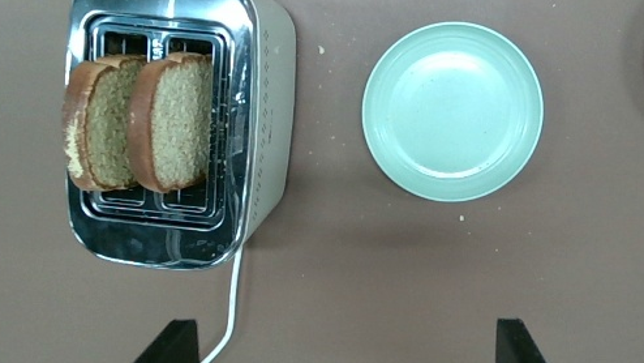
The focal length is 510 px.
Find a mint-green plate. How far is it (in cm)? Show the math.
Location: (453, 110)
Edge pixels: (363, 111), (542, 111)
Size in pixels = 542 - 363 = 179 px
True size ≈ 19.8 cm
Distance = focal length · true size / size in pixels = 510 · 19.8 / 179 = 56.4 cm
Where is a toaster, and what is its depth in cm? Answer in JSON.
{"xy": [155, 8], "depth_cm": 38.8}
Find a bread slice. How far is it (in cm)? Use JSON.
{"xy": [170, 114], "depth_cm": 37.6}
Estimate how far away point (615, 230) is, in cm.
59.5
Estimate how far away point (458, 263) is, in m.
0.605
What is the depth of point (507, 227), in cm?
59.7
